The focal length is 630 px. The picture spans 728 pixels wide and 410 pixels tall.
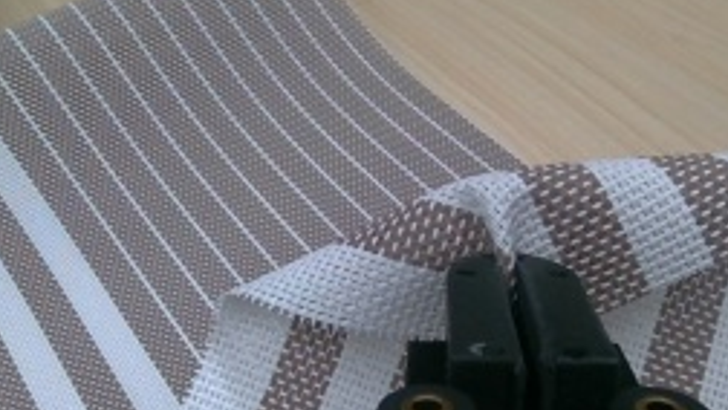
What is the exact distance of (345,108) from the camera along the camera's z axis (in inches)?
10.92

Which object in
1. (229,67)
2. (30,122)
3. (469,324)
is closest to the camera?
(469,324)

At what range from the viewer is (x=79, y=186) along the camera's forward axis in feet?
0.85

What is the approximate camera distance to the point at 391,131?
0.878 ft

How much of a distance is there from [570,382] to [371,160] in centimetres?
19.5

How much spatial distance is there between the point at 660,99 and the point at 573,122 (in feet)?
0.14

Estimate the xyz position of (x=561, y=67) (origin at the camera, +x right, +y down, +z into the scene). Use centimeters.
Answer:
(9.2, -6.3, 28.7)

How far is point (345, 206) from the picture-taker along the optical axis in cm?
24.3

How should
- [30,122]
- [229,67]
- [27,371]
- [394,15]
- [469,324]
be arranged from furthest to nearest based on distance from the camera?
[394,15] → [229,67] → [30,122] → [27,371] → [469,324]

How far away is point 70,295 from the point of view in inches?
9.04

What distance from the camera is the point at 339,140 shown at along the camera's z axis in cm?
26.7

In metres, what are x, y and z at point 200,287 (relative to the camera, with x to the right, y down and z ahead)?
(-0.056, 0.029, 0.226)

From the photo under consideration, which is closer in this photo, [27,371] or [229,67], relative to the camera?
[27,371]

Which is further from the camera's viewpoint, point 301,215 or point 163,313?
point 301,215

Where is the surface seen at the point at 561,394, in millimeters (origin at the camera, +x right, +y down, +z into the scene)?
(22, 21, 68)

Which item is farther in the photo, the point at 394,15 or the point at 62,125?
the point at 394,15

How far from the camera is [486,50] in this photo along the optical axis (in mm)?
299

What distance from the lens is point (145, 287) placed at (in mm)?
229

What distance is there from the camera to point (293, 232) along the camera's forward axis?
0.24 metres

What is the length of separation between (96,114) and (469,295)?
224 mm

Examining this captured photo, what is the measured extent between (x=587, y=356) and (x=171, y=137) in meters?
0.23

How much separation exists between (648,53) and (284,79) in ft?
0.56

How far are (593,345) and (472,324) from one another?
0.053 feet
